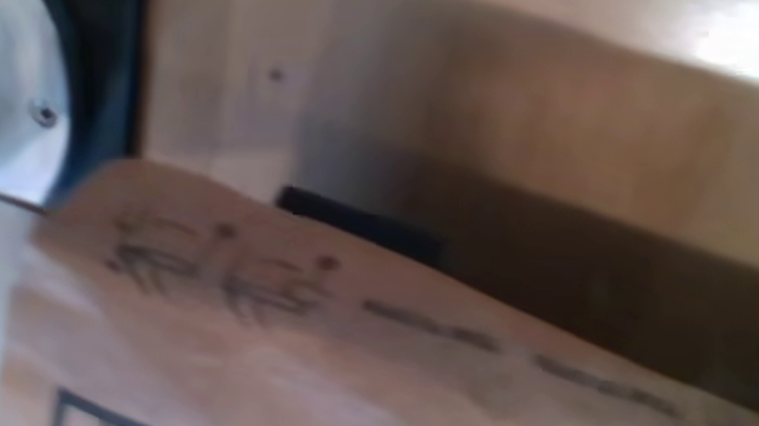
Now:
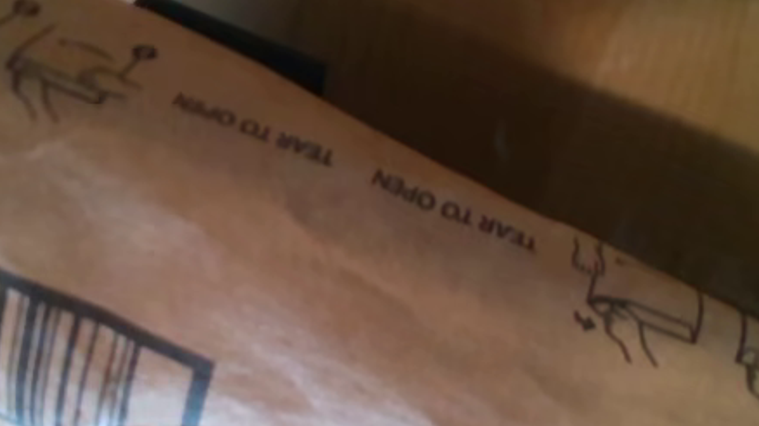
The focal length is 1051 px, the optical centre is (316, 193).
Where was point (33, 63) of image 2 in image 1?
[244, 282]
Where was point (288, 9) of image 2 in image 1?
[404, 189]
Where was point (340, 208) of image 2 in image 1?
[508, 389]
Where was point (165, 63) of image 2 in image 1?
[347, 271]
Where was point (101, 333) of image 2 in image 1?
out of view
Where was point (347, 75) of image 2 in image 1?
[459, 242]
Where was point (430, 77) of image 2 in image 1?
[536, 241]
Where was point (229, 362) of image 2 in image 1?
out of view
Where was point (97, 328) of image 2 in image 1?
out of view
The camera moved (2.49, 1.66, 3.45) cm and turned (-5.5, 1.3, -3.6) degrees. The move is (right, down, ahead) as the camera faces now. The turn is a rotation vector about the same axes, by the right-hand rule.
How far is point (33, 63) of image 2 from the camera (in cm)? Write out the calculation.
Same point in image 1: (244, 282)
Lens distortion: small
Without the rotation = (244, 282) rotated by (5.5, -1.3, 3.6) degrees = (218, 176)
Parallax in x = 218 - 33 = 185 px
Pixels from centre = 218 - 316 = -98 px
Depth = (focal length * move right - pixels from centre * move ahead) / parallax = (1051 * 2.49 - (-98) * 3.45) / 185 = (2616.99 - (-338.1)) / 185 = 2955.09 / 185 = 16.0 cm
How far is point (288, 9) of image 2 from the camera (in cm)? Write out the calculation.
Same point in image 1: (404, 189)
Lens distortion: small
Without the rotation = (404, 189) rotated by (5.5, -1.3, 3.6) degrees = (384, 93)
Parallax in x = 384 - 288 = 96 px
Pixels from centre = 384 - 316 = 68 px
Depth = (focal length * move right - pixels from centre * move ahead) / parallax = (1051 * 2.49 - 68 * 3.45) / 96 = (2616.99 - 234.6) / 96 = 2382.39 / 96 = 24.8 cm
